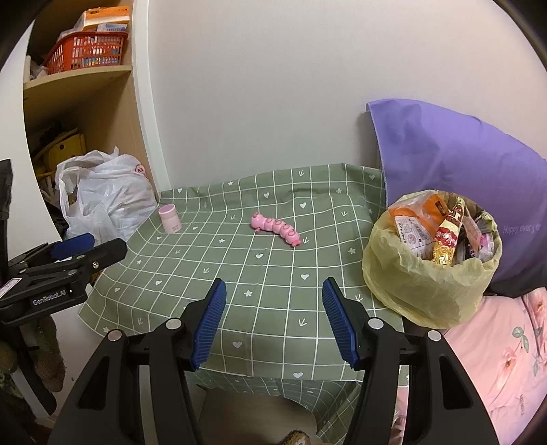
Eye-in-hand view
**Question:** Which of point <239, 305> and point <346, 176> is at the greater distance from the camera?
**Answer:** Point <346, 176>.

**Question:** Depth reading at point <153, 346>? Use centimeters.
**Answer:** 6.0 centimeters.

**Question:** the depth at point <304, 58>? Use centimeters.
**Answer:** 37.7 centimeters.

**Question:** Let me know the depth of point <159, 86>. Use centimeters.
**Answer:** 43.7 centimeters.

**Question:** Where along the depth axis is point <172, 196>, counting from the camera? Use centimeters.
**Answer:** 61.2 centimeters.

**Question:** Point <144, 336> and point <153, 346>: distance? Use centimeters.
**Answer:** 1.3 centimeters.

